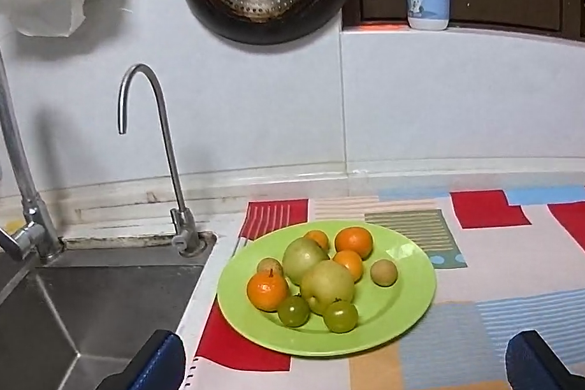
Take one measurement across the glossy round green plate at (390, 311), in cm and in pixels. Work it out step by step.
True size ≈ 21.9 cm
Edges: (218, 288), (434, 288)
Size in the image = 434 - 218 = 216 px
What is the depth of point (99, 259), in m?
0.511
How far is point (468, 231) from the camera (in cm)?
50.3
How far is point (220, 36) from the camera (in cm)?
47.4
